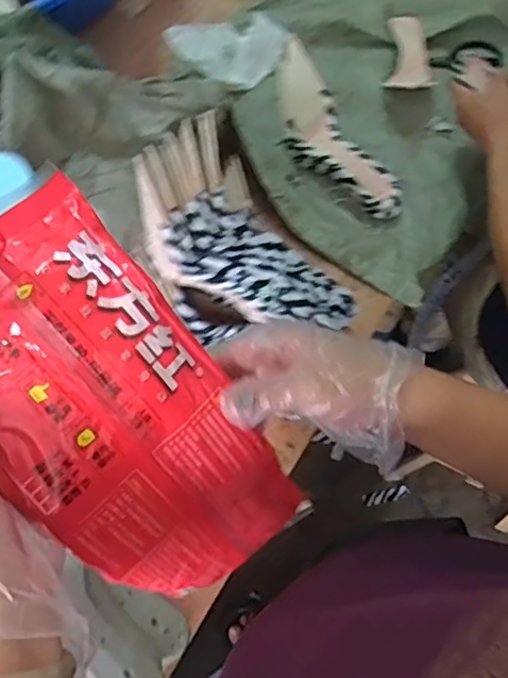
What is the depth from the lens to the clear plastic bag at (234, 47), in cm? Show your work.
Opposite edges: (172, 53), (290, 33)
Physical size parallel to the image plane ≈ 19.0 cm
Size in pixels = √((290 − 172)² + (53 − 33)²) = 120 px
Focal length ≈ 610 px
Distance = focal length × physical size ÷ size in pixels = 610 × 19.0 ÷ 120 = 96.6 cm
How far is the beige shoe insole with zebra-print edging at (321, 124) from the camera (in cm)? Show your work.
Opposite edges: (282, 53), (396, 217)
Physical size parallel to the image plane ≈ 28.9 cm
Size in pixels = √((396 − 282)² + (217 − 53)²) = 200 px
Distance = focal length × physical size ÷ size in pixels = 610 × 28.9 ÷ 200 = 88.1 cm
